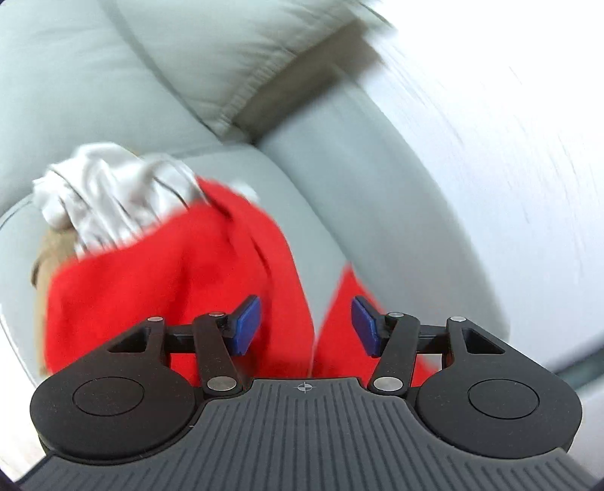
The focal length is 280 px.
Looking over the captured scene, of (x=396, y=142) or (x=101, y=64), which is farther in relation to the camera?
(x=396, y=142)

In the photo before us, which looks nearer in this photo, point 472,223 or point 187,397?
point 187,397

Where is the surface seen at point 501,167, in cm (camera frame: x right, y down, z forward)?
(54.0, -19.8, 63.4)

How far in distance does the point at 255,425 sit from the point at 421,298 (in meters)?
0.744

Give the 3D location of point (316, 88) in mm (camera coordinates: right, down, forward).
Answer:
(21, -367, 623)

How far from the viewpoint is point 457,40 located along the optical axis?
0.530 m

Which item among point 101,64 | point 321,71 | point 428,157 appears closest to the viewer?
point 101,64

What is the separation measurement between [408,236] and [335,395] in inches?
26.18

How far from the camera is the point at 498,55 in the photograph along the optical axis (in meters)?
0.496

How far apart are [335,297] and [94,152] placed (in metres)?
0.481

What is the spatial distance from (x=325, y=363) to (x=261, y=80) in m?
0.576

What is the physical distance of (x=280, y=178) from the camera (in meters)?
0.605

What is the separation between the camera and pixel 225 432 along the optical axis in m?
0.045

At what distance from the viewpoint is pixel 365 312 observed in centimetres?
11.9

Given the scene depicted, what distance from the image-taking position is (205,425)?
0.151 ft

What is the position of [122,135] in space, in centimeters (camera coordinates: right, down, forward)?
(-29.2, -16.1, 35.2)

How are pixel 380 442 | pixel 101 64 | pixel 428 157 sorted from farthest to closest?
1. pixel 428 157
2. pixel 101 64
3. pixel 380 442

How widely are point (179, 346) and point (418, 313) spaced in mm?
738

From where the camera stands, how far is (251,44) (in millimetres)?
451

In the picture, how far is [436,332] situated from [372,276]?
0.633 m

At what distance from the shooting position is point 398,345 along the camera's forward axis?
8.0cm

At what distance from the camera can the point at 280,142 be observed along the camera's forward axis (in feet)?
2.195

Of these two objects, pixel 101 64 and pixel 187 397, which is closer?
pixel 187 397
